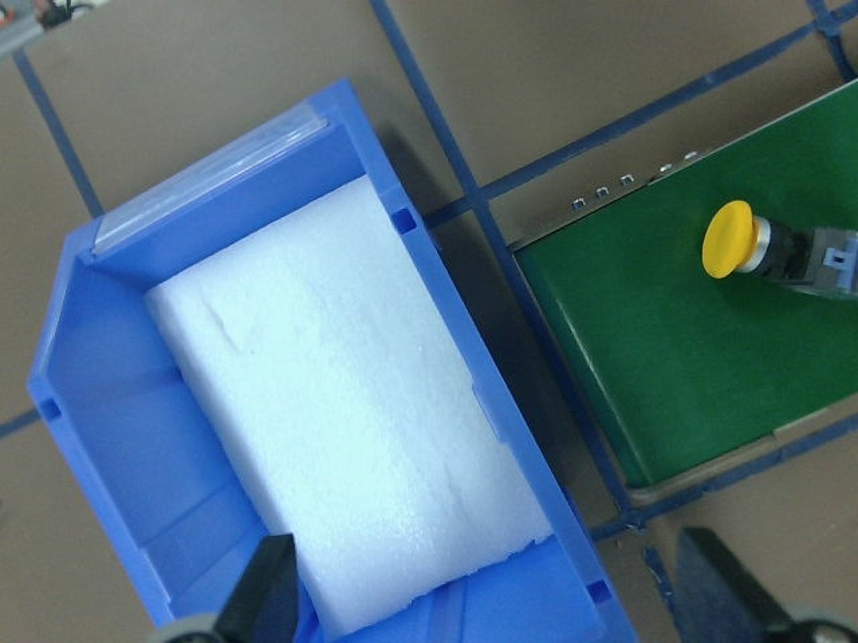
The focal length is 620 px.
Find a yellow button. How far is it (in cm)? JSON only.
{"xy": [731, 235], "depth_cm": 31.5}
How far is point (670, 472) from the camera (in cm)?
34.0
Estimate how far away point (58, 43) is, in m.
0.423
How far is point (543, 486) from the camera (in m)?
0.279
